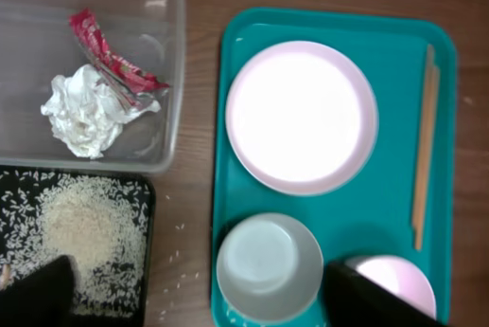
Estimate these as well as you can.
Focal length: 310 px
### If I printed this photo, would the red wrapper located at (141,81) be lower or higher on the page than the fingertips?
higher

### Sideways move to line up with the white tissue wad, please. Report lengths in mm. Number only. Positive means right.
-123

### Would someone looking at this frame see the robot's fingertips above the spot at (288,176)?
no

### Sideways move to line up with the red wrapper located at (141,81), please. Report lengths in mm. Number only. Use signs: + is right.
-66

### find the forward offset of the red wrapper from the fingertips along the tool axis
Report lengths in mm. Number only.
278

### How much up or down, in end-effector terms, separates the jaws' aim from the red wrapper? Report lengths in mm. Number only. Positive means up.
2

